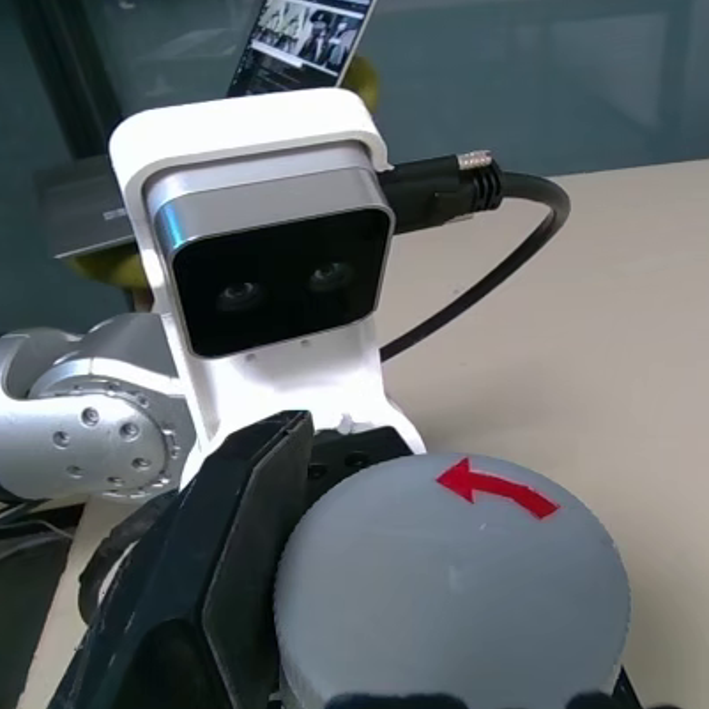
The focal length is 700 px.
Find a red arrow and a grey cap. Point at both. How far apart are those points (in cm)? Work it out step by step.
Red arrow: pixel (458, 476), depth ≈ 11.0 cm
Grey cap: pixel (442, 573), depth ≈ 9.6 cm
Gap across the image ≈ 1.2 cm
Depth gap = 11.0 - 9.6 = 1.4 cm
Straight-line distance = sqrt(gap across the image^2 + depth gap^2) = sqrt(1.2^2 + 1.4^2) = 1.8 cm
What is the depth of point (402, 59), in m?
1.178
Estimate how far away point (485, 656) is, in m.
0.089
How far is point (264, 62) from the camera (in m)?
0.774
